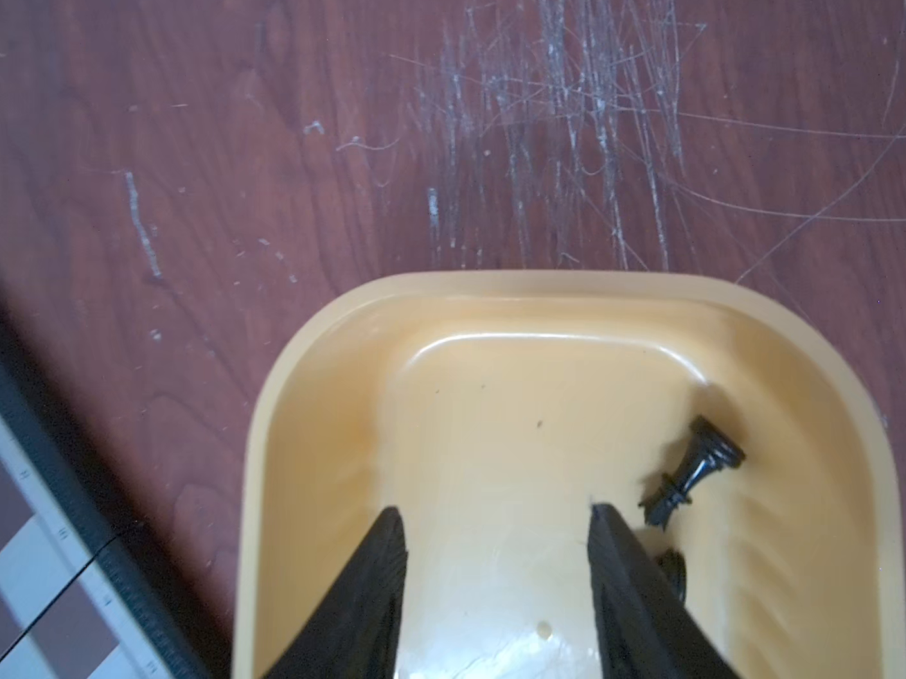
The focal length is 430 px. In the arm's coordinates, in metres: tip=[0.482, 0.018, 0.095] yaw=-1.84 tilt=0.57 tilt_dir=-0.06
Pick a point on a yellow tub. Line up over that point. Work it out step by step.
Yellow tub: at (490, 401)
Spot straight below the gripper: (518, 435)
Offset right in the image ≈ -0.012 m
Offset up in the image ≈ 0.012 m
Image right, in the arm's axes = (cos(yaw), sin(yaw)) = (cos(-1.84), sin(-1.84)) = (-0.266, -0.964)
Image up, in the arm's axes = (-sin(yaw), cos(yaw)) = (0.964, -0.266)
Move = offset right × image right + offset up × image up = -0.012 × (-0.266, -0.964) + 0.012 × (0.964, -0.266) = (0.015, 0.008) m
Goal = tip + move = (0.482, 0.018) + (0.015, 0.008) = (0.497, 0.026) m
Length of the move = √(0.015² + 0.008²) = 0.017 m
Lined up to begin with (within 0.02 m)? 0.017 < 0.02, so yes
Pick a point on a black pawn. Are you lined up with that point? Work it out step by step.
Black pawn: at (712, 452)
Spot straight below the gripper: (518, 435)
Offset right in the image ≈ 0.071 m
Offset up in the image ≈ -0.002 m
Image right, in the arm's axes = (cos(yaw), sin(yaw)) = (cos(-1.84), sin(-1.84)) = (-0.266, -0.964)
Image up, in the arm's axes = (-sin(yaw), cos(yaw)) = (0.964, -0.266)
Move = offset right × image right + offset up × image up = 0.071 × (-0.266, -0.964) + (-0.002) × (0.964, -0.266) = (-0.021, -0.068) m
Goal = tip + move = (0.482, 0.018) + (-0.021, -0.068) = (0.461, -0.050) m
Length of the move = √((-0.021)² + (-0.068)²) = 0.071 m
Lined up (within 0.02 m)? 0.071 ≥ 0.02, so no
